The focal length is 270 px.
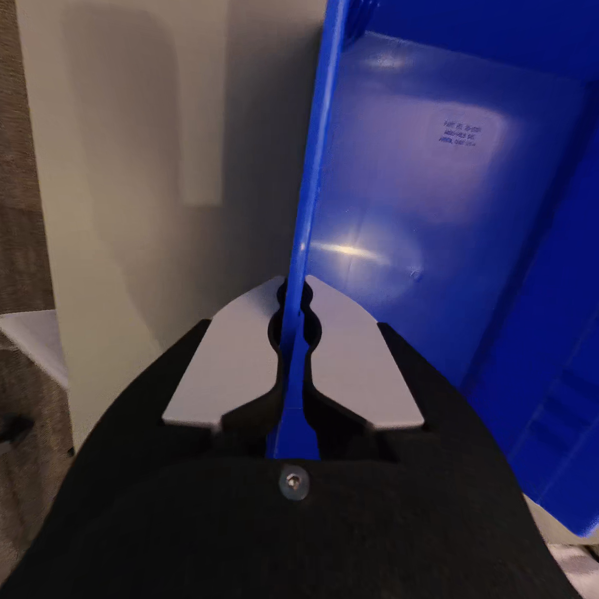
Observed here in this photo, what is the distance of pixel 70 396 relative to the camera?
0.688ft

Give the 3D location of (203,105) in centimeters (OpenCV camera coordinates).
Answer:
(-5.3, -10.8, 14.6)

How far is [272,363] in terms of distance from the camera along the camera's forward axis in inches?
3.12

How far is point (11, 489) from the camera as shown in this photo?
1.202 metres

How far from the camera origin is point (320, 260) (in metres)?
0.187

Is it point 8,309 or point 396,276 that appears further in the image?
point 8,309

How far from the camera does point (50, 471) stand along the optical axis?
1.186 metres

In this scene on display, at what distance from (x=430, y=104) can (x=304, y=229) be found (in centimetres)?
13.7

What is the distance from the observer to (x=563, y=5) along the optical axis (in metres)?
0.112

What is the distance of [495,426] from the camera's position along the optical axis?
0.227 meters

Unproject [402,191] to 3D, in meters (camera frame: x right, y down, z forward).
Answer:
(0.068, -0.071, 0.174)

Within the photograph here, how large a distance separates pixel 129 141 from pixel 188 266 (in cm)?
7.7

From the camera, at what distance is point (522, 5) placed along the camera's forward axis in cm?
11.4

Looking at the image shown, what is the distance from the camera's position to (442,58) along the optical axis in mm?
147

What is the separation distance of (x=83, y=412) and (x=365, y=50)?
1.042 feet

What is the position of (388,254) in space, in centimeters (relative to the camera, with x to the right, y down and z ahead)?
(6.4, -3.2, 19.1)

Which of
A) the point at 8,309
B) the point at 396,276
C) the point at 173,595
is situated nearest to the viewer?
the point at 173,595

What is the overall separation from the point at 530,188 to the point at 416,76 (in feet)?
0.361

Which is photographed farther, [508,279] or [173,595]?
[508,279]

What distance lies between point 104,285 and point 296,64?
179mm

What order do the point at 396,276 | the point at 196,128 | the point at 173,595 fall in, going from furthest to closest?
the point at 396,276, the point at 196,128, the point at 173,595

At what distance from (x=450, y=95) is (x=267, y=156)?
0.113 metres

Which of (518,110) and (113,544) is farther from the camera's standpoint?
(518,110)
